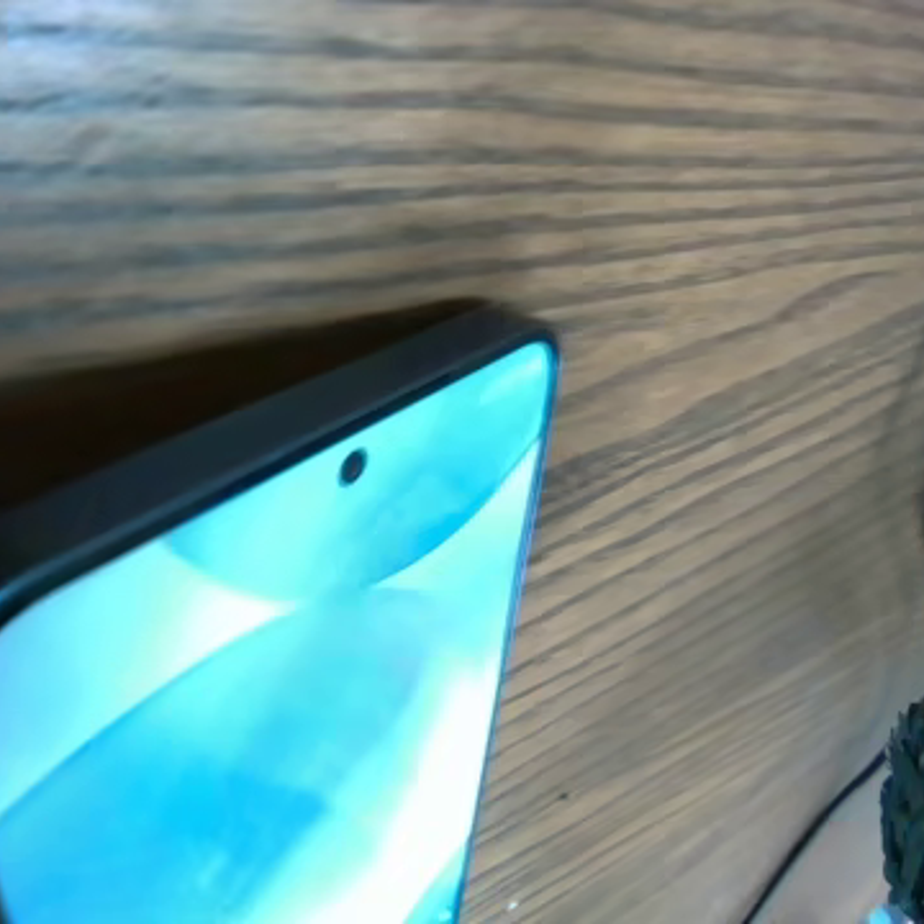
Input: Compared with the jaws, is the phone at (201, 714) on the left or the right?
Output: To center on the phone at (201, 714), the arm must translate left.
